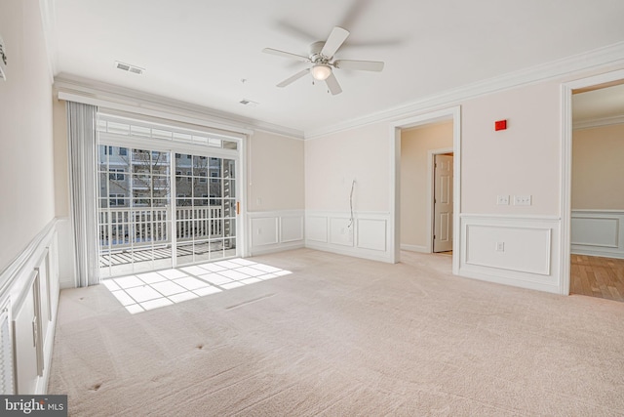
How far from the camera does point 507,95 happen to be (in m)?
3.62

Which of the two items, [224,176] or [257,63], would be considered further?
[224,176]

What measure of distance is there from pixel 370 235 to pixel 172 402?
13.8 feet

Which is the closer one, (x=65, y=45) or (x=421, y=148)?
(x=65, y=45)

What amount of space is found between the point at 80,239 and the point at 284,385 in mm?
3439

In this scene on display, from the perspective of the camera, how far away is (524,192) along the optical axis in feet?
11.6

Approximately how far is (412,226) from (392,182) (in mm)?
1813

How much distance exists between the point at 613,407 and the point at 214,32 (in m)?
3.88

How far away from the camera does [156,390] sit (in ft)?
5.42

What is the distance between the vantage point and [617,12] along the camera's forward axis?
2.37 m

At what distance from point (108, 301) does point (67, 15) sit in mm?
2764

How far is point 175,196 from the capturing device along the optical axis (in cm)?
457

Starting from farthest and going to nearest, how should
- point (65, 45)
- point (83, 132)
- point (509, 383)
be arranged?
point (83, 132)
point (65, 45)
point (509, 383)

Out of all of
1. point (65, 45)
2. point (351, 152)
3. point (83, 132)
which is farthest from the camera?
point (351, 152)

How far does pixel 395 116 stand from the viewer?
483 cm

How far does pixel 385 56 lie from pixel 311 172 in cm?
353

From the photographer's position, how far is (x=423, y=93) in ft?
13.7

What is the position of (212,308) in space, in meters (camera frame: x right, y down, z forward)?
(-1.04, 1.03, 2.91)

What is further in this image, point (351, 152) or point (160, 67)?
point (351, 152)

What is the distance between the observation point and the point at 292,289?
3496mm

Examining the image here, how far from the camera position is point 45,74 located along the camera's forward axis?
2.68 meters

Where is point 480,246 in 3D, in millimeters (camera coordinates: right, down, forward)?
(2339, 529, 3895)

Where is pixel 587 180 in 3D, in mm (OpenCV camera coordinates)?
(5564, -571, 5656)
